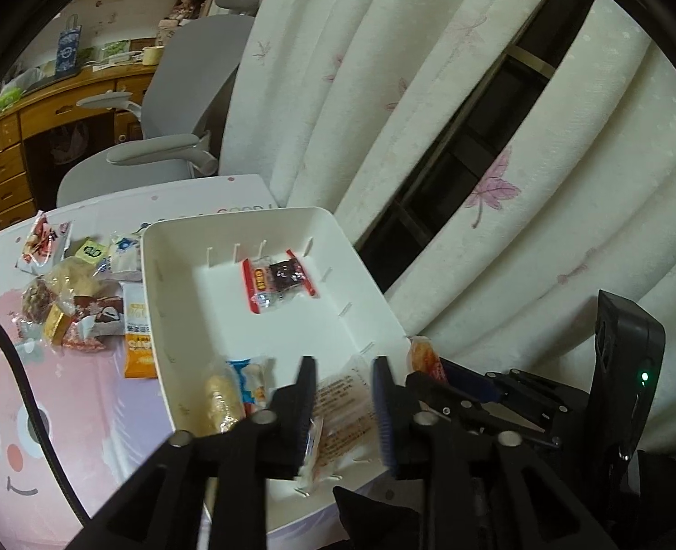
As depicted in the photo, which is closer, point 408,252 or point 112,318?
point 112,318

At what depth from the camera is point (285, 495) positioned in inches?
8.28

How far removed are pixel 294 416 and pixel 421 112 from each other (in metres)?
0.265

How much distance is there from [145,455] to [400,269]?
518 millimetres

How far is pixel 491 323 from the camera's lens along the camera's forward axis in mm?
277

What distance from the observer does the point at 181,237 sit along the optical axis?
292 mm

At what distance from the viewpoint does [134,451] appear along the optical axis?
0.179m

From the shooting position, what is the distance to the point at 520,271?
0.245 m

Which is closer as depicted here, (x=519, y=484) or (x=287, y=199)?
(x=519, y=484)

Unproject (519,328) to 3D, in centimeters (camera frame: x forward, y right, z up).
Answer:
(19.3, 15.1, -4.1)

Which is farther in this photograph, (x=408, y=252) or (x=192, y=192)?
(x=408, y=252)

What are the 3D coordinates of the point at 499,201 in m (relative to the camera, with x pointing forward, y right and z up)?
(0.184, 0.123, 0.058)

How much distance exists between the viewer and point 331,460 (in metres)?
0.223

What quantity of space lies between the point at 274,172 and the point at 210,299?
0.921 ft

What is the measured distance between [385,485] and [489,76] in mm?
668

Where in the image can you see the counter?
[70,419]

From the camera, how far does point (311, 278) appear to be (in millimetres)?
404

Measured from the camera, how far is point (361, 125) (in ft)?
1.038
